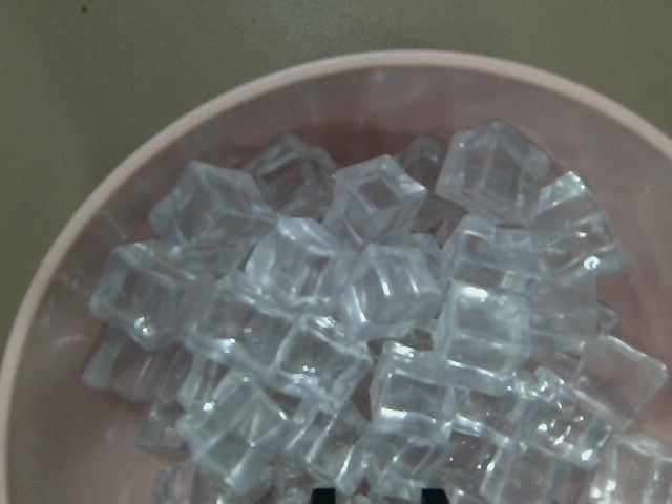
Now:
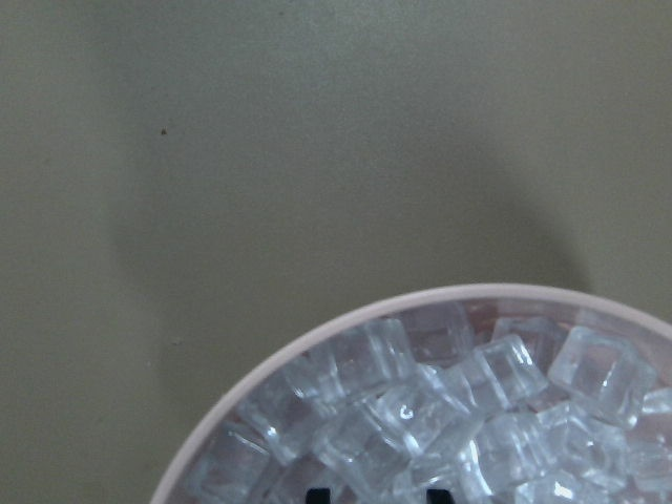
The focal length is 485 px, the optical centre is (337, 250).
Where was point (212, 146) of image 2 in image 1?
[137, 23]
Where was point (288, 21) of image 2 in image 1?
out of view
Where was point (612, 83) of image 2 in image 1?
out of view
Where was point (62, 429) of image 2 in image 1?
out of view
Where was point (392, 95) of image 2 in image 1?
out of view
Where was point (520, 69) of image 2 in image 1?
out of view
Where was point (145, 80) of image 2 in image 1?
out of view
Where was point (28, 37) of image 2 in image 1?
out of view
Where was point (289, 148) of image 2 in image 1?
[221, 25]
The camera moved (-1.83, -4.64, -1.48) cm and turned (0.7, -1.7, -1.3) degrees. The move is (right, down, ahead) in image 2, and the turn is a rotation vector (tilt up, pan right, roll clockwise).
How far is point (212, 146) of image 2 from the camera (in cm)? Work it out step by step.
In image 1: (137, 23)
Lens distortion: small
With the camera's turn undone = (137, 23) rotated by (-0.7, 1.7, 1.3) degrees = (160, 29)
Shift in y = 29 - 146 = -117 px
Pixels from centre = 29 - 250 = -221 px
Depth = (focal length · move down - pixels from centre · move ahead) / shift = (485 · (-4.64) - (-221) · (-1.48)) / (-117) = (-2250.4 - 327.08) / (-117) = -2577.48 / (-117) = 22.0 cm
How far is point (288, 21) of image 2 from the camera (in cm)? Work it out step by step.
In image 1: out of view, so can't triangulate
Estimated depth ≈ 21.6 cm
